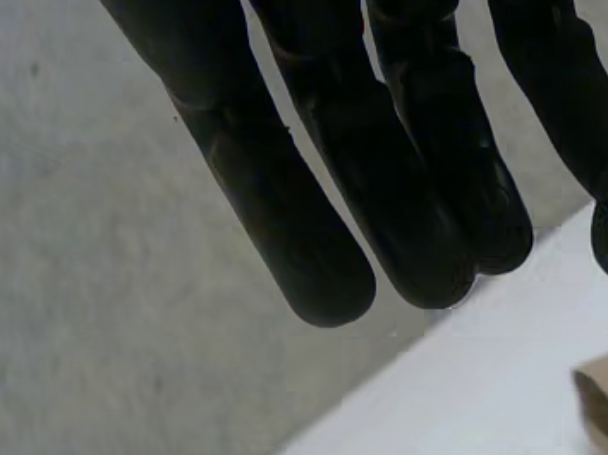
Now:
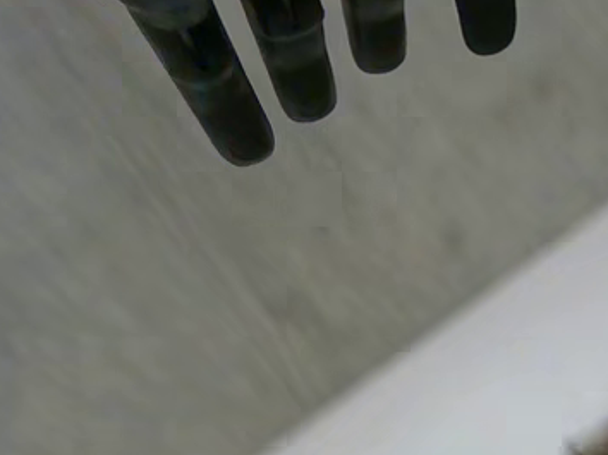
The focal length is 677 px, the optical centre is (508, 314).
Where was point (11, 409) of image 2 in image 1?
[176, 398]
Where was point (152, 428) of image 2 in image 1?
[314, 417]
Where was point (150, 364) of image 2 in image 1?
[310, 347]
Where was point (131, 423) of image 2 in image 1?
[293, 411]
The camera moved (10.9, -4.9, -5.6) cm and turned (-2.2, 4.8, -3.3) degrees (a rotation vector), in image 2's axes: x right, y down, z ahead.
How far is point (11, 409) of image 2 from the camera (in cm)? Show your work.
Same point in image 1: (176, 398)
Lens distortion: too large to triangulate
Depth ≈ 54.1 cm
